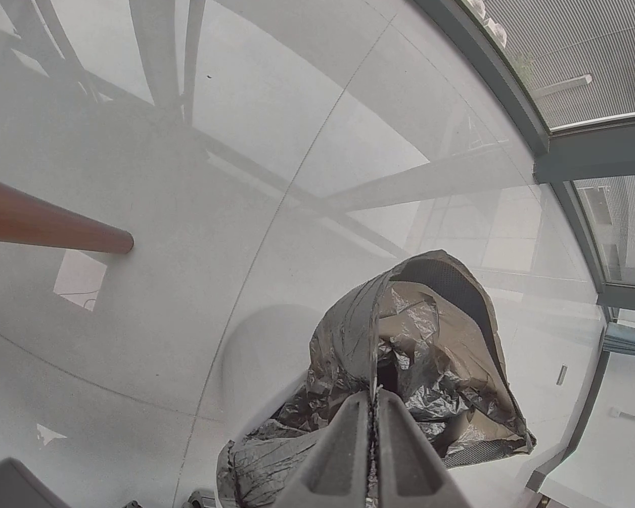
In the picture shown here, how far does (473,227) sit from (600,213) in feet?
3.194

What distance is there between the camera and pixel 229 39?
1.015ft

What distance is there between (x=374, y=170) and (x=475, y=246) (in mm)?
335

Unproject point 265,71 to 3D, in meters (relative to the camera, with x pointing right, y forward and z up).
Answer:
(-0.084, 0.337, 0.264)

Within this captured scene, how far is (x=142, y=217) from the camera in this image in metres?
0.307

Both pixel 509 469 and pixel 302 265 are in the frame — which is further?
pixel 509 469

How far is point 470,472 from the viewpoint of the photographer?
0.650 m

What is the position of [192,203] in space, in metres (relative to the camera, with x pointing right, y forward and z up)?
(-0.163, 0.329, 0.065)

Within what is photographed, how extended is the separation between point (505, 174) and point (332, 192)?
55.8 centimetres

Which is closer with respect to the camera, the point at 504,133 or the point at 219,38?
the point at 219,38

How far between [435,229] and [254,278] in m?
0.369

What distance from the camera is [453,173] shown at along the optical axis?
514mm

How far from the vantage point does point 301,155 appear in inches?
14.74

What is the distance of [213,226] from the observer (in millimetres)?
340

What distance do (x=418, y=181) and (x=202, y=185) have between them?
1.250 feet

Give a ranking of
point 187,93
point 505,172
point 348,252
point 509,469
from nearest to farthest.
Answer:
1. point 187,93
2. point 348,252
3. point 505,172
4. point 509,469

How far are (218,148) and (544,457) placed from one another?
254.7 centimetres

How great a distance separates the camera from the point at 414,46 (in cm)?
45.7

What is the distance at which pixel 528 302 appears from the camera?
693 mm

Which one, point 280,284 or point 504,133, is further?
point 504,133

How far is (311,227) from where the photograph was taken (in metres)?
0.389

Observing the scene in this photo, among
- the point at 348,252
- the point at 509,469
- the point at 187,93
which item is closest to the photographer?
the point at 187,93

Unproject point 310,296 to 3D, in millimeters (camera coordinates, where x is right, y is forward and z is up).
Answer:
(-12, 395, -64)
